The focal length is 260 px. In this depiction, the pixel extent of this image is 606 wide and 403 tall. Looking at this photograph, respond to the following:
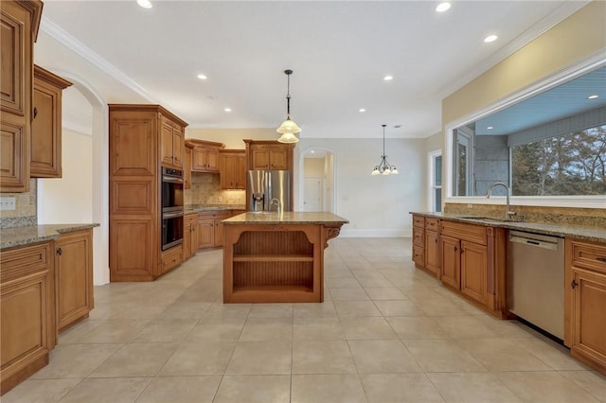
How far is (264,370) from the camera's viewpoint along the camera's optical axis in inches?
70.6

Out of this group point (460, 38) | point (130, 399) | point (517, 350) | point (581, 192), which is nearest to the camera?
point (130, 399)

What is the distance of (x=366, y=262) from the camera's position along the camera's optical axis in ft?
15.7

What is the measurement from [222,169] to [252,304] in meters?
3.91

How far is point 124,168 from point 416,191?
23.1 feet

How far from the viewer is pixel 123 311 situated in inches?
108

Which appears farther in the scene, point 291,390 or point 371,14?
point 371,14

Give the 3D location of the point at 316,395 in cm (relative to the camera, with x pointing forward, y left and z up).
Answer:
(156, -8, -115)

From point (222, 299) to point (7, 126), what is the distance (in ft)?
7.63

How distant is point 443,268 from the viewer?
348 cm

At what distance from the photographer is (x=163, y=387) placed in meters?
1.63

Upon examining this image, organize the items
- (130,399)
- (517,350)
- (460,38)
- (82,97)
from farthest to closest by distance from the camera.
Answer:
(82,97)
(460,38)
(517,350)
(130,399)

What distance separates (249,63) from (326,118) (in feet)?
9.13

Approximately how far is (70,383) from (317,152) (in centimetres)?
825

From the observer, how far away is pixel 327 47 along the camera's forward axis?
3.07m

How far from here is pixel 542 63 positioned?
8.87 ft

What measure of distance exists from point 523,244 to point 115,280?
484cm

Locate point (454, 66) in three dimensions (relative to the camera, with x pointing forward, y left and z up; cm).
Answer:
(353, -203, 180)

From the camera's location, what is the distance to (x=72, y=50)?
116 inches

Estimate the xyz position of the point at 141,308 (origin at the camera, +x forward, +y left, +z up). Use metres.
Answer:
(2.80, 1.71, -1.14)

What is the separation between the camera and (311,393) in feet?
5.20

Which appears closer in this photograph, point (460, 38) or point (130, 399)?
point (130, 399)
